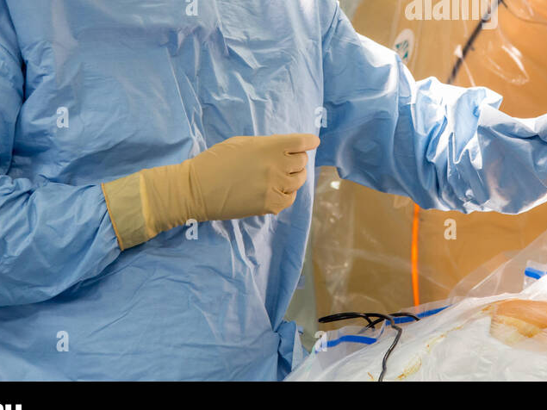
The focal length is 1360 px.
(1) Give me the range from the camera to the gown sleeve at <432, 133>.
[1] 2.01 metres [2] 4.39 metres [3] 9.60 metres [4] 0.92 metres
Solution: 1
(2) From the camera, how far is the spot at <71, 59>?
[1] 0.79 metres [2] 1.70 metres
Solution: 2
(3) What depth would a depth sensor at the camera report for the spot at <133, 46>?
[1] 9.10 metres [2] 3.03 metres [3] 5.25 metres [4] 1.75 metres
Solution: 4
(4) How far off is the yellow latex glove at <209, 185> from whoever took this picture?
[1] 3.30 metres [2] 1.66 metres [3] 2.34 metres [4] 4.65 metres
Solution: 2
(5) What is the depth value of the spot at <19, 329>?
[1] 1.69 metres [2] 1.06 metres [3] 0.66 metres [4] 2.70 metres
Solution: 1
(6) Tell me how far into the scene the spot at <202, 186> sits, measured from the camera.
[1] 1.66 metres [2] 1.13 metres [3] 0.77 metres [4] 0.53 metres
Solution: 1
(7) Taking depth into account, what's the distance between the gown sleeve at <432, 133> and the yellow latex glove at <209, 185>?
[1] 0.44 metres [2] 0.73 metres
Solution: 1
